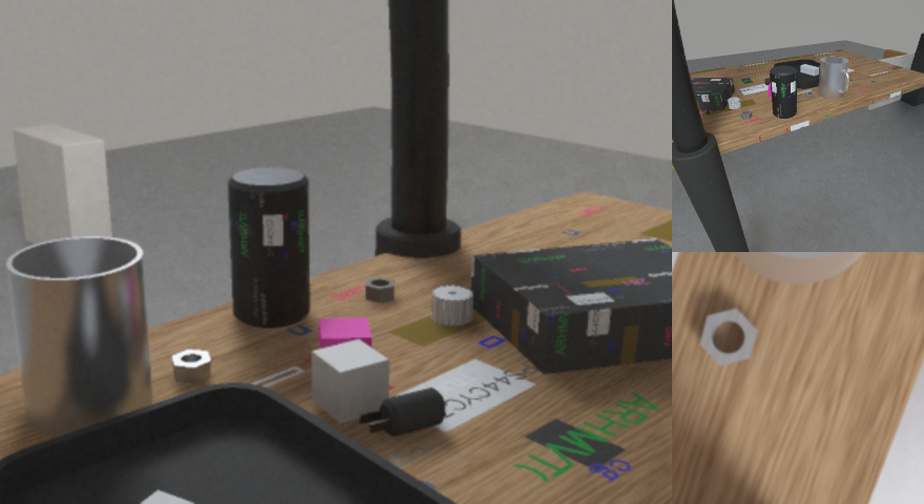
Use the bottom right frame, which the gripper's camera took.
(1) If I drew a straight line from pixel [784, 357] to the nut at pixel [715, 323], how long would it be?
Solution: 1.6 inches.
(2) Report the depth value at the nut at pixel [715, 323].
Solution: 14.6 inches.
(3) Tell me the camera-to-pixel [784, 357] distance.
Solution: 15.2 inches.
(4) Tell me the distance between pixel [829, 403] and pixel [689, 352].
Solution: 3.0 inches.
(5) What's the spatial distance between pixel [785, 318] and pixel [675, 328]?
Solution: 2.3 inches.
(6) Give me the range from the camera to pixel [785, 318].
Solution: 15.2 inches.
